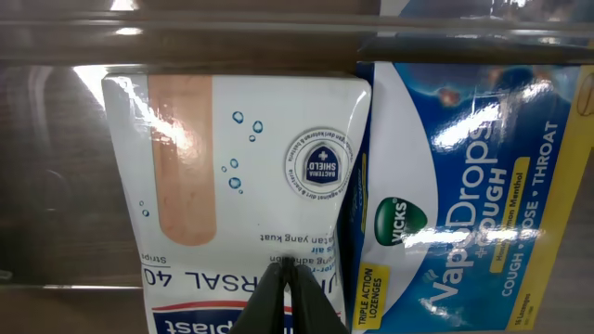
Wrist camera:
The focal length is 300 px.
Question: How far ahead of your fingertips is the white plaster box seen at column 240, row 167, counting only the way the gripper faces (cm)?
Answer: 0.9 cm

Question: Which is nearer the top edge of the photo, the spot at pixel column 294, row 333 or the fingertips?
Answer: the fingertips

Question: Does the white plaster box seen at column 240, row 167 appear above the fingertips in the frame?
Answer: yes

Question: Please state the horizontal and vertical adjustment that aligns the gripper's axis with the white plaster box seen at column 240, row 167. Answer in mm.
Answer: left by 16 mm / up by 33 mm

